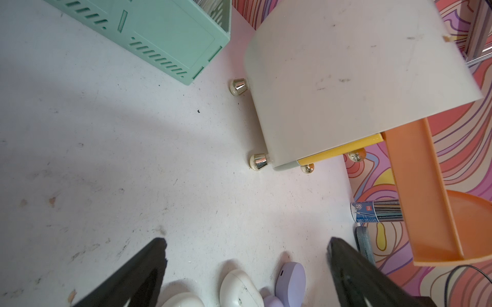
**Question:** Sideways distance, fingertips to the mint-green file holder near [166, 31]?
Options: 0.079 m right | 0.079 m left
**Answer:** 0.079 m left

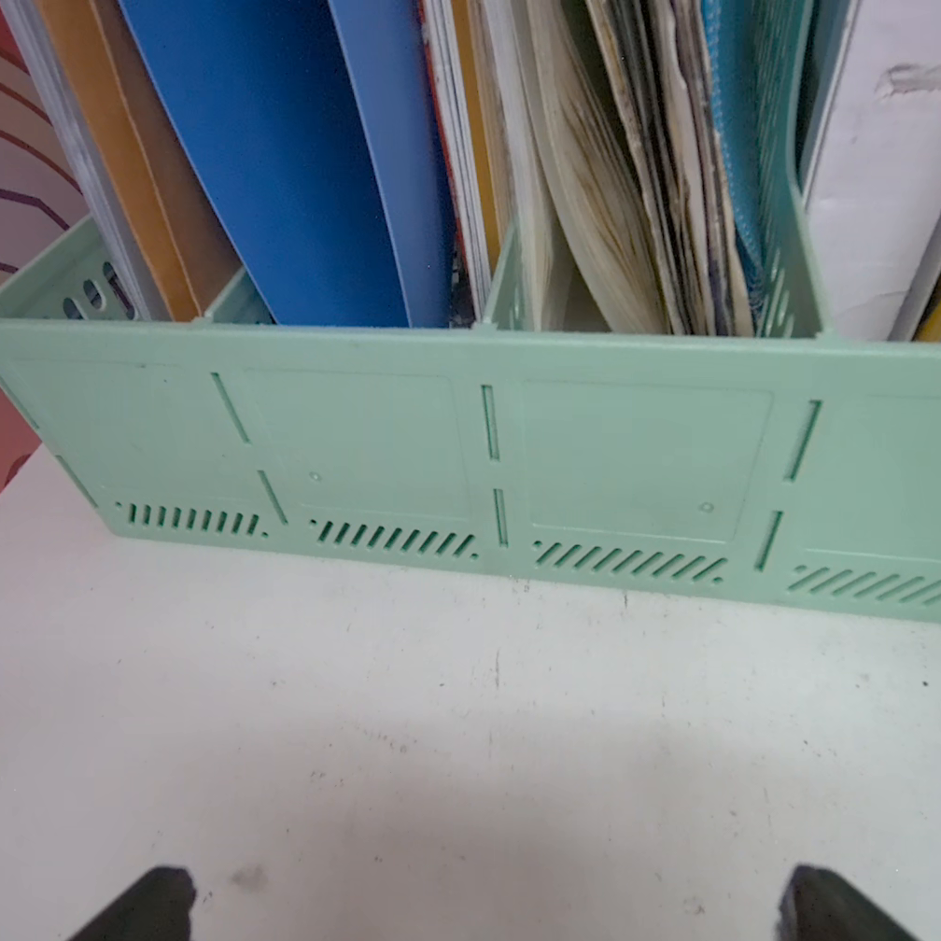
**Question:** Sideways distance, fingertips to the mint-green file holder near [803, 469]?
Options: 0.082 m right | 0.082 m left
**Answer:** 0.082 m right

